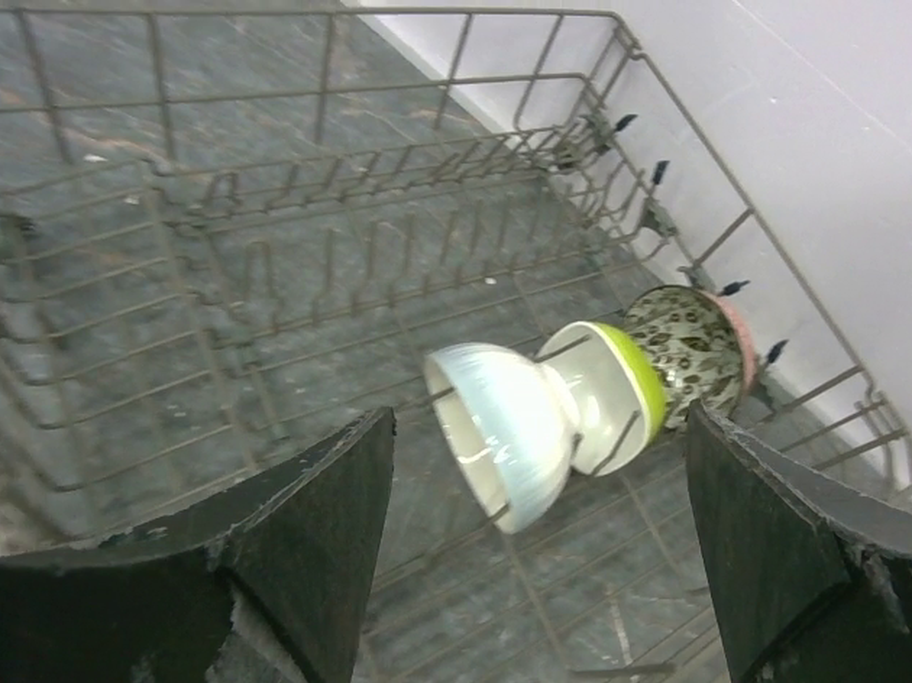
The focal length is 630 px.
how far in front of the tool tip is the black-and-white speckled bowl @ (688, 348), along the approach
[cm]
21.0 cm
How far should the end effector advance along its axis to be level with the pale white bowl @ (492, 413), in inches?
4.1 in
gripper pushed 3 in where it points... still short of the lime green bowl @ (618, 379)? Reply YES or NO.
YES
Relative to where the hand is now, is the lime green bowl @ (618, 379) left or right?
right
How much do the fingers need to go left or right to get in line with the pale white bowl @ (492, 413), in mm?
27 mm left
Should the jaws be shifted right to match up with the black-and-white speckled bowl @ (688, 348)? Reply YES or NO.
YES
